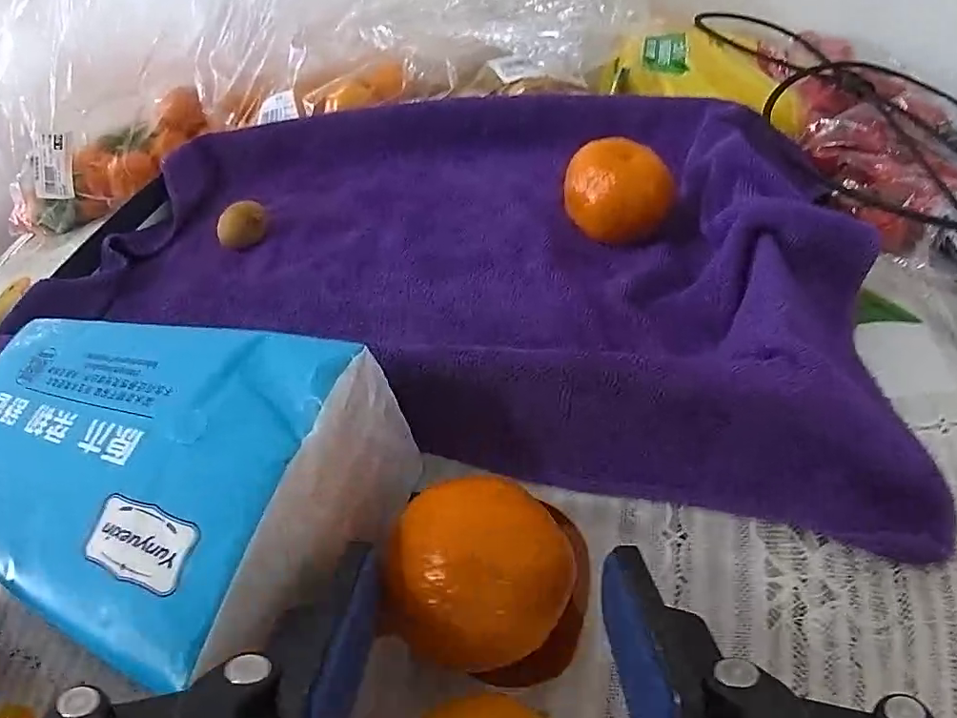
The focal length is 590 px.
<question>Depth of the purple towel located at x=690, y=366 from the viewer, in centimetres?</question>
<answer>13.7 cm</answer>
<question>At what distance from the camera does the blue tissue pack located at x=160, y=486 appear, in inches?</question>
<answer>4.1 in</answer>
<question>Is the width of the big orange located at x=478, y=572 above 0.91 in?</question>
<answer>yes</answer>
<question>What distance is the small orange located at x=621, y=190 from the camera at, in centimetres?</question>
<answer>20.6 cm</answer>
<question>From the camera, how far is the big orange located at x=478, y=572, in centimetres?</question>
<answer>10.7 cm</answer>
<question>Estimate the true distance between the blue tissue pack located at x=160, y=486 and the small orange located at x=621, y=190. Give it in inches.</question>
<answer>7.2 in</answer>
